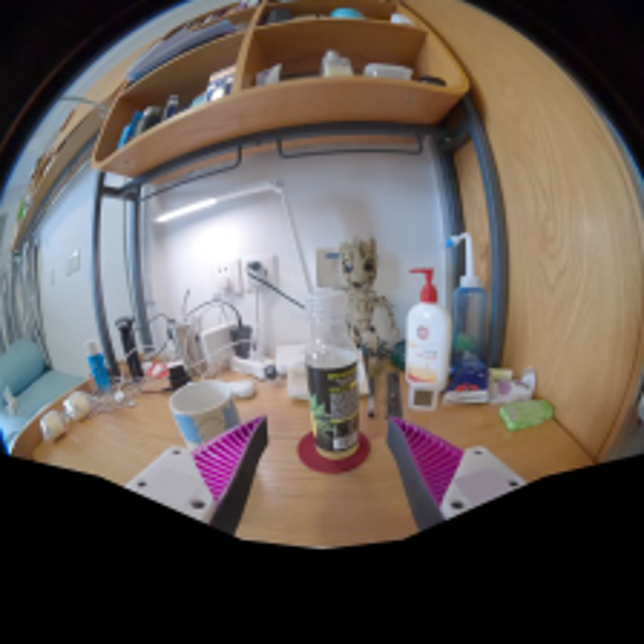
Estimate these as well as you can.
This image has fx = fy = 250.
the red label @ [421, 329] camera distance ... 36 cm
distance from the red label @ [421, 329] to pixel [254, 119] ... 48 cm
pixel [406, 398] distance from pixel [228, 369] ... 39 cm
pixel [461, 372] distance from viewpoint ... 38 cm
pixel [432, 219] distance from viewpoint ... 54 cm
camera-to-pixel [406, 398] distance ... 37 cm
